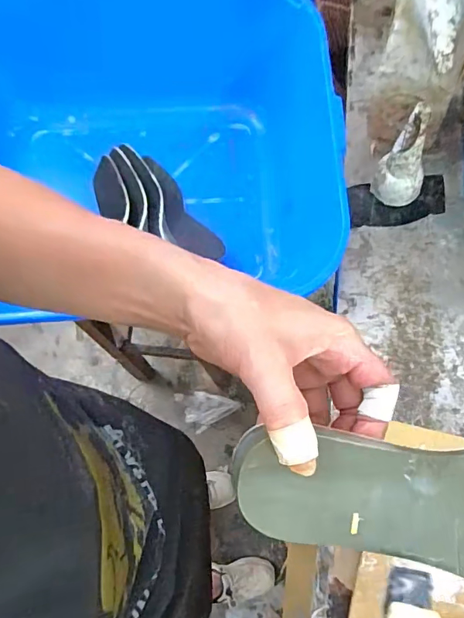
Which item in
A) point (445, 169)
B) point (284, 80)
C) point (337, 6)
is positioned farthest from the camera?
point (337, 6)

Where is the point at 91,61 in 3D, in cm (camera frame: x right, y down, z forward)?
(-20.9, -37.3, 83.8)

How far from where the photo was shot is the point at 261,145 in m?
0.875

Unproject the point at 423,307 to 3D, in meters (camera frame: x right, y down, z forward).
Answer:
(0.266, 0.001, 0.602)

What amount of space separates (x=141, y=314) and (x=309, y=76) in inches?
26.04

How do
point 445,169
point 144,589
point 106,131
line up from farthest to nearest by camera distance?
point 106,131 → point 445,169 → point 144,589

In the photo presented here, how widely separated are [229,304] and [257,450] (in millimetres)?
68

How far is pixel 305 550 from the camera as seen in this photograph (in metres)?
1.099

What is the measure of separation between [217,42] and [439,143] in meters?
0.387

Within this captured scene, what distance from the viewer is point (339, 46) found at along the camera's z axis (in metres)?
1.537

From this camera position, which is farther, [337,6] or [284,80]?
[337,6]

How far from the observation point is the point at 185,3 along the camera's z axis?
0.790m

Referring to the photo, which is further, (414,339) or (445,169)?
(445,169)

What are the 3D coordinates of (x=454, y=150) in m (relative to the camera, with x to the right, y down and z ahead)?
(0.325, -0.221, 0.665)

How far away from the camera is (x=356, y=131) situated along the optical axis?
0.733m

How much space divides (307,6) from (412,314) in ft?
1.536

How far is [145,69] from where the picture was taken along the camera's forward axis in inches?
33.32

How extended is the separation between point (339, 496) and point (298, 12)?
29.46 inches

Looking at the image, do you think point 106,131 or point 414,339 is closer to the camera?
point 414,339

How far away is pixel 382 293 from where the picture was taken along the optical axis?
0.618 meters

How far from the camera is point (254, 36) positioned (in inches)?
31.07

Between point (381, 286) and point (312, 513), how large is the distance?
1.594 feet

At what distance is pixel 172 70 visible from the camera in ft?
2.774
